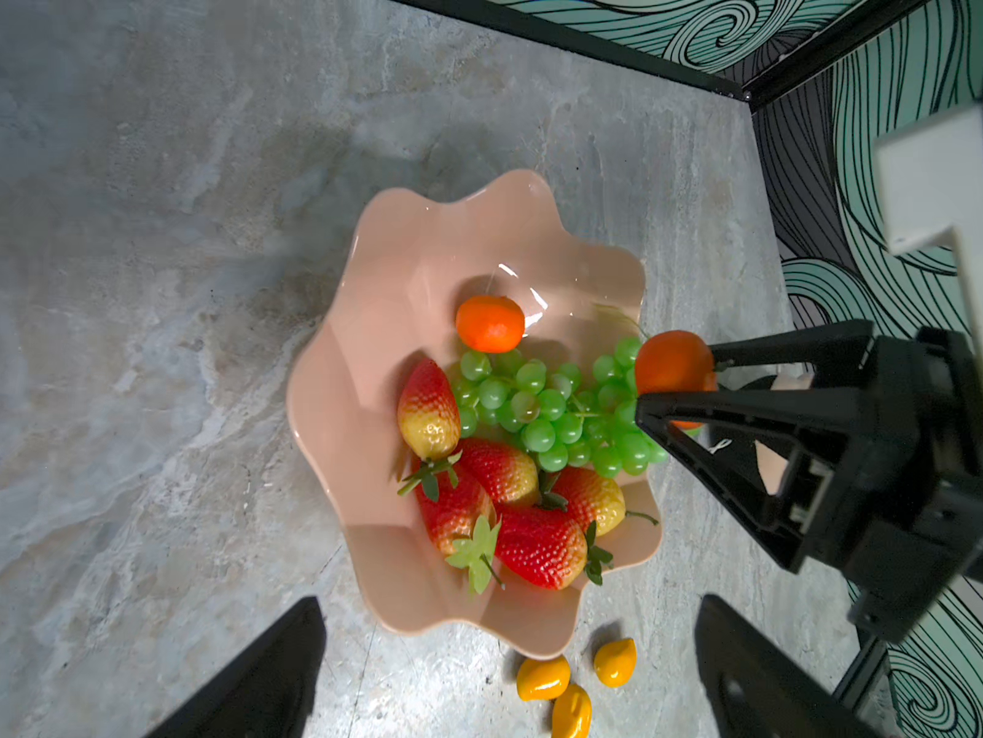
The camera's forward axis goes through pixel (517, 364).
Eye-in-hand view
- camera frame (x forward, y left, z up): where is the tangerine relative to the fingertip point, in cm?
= (8.9, -7.1, 5.8)
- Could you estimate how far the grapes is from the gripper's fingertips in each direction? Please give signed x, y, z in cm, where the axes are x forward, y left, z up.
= (15.6, -2.3, 3.2)
